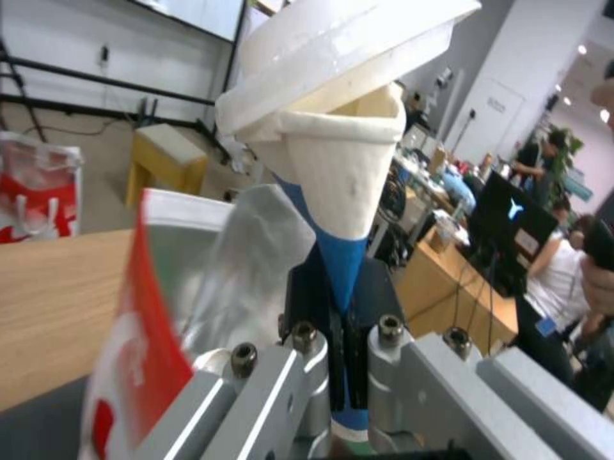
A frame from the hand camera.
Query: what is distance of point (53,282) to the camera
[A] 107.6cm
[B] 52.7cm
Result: B
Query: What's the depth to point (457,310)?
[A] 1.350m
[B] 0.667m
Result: A
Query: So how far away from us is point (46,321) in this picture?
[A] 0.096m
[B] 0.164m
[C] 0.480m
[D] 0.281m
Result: C
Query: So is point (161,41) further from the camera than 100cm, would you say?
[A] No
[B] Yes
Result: B
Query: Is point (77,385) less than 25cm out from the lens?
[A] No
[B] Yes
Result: A
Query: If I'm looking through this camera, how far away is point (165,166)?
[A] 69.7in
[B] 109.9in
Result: A
